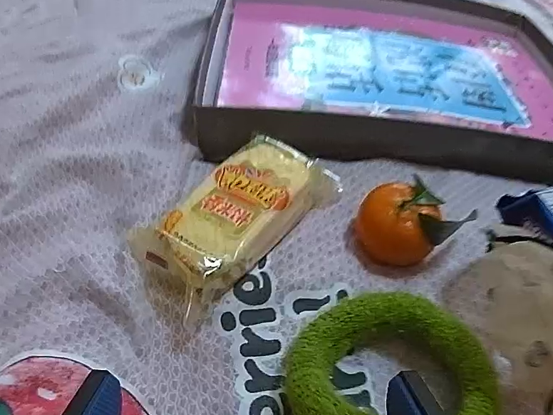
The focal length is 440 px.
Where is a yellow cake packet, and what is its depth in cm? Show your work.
Position in the image: (247, 205)
Edge pixels: (206, 178), (265, 254)
Size in the image = √((265 - 206)² + (254 - 178)²) = 96 px
Real size ≈ 4.3 cm
Depth = focal length · real size / size in the image = 440 · 4.3 / 96 = 19.7 cm
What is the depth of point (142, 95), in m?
0.260
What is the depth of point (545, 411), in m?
0.107
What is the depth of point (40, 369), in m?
0.152
